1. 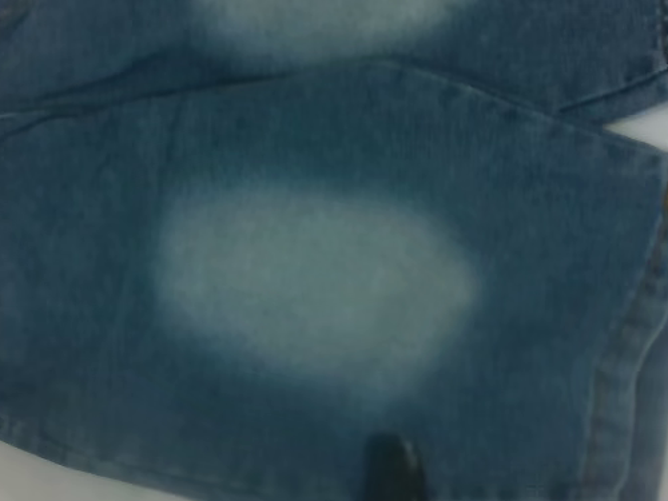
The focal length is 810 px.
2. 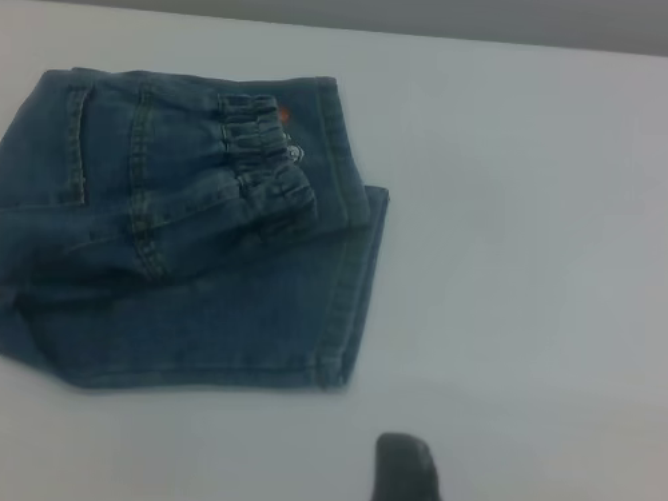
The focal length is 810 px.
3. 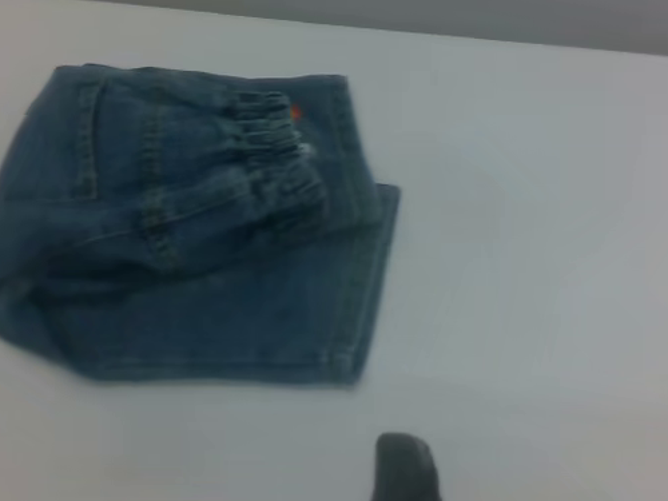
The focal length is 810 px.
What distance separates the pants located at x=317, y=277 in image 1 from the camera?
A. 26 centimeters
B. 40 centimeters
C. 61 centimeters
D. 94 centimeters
B
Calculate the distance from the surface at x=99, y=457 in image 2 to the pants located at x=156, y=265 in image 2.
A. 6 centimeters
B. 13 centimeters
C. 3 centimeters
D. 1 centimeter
B
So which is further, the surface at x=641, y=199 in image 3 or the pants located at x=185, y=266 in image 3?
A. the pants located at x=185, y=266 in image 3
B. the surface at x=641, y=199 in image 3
B
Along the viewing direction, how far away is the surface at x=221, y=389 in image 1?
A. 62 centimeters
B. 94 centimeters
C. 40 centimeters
C
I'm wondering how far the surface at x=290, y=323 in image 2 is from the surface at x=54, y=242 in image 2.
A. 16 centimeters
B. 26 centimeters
A
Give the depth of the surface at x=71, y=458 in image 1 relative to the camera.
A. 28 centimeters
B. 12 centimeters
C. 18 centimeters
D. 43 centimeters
D
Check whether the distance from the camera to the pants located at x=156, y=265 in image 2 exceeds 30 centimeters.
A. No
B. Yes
B
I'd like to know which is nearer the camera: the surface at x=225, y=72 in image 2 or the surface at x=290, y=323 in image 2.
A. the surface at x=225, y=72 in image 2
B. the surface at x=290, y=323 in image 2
B
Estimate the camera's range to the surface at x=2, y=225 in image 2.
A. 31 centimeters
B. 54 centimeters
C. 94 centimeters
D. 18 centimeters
B
